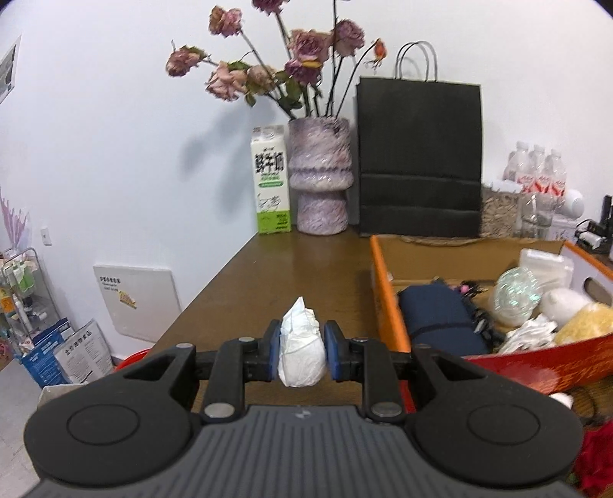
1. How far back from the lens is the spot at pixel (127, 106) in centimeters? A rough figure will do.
67
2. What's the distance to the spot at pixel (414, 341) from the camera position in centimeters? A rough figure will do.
22
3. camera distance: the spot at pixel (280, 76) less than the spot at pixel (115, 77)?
Yes.
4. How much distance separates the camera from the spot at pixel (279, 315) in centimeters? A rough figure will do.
34
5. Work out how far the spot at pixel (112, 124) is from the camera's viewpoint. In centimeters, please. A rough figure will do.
70
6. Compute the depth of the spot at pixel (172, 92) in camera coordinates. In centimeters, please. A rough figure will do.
64
